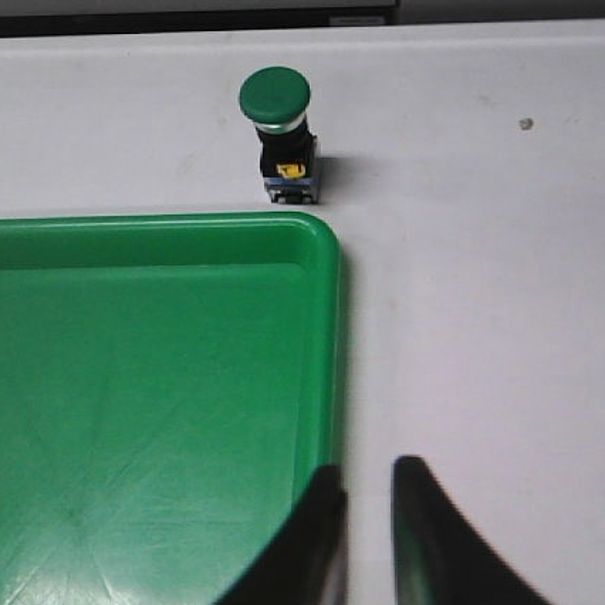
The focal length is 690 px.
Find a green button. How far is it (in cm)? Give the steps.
Pixel: (274, 95)
Opposite edges: (240, 95), (308, 95)
Apparent span = 308 - 240 = 68 px
Physical span ~ 3.6 cm
Distance from the camera = focal length * physical span / apparent span = 690 * 3.6 / 68 = 36.5 cm
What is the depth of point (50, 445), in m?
0.370
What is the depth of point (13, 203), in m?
0.447
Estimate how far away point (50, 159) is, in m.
0.462
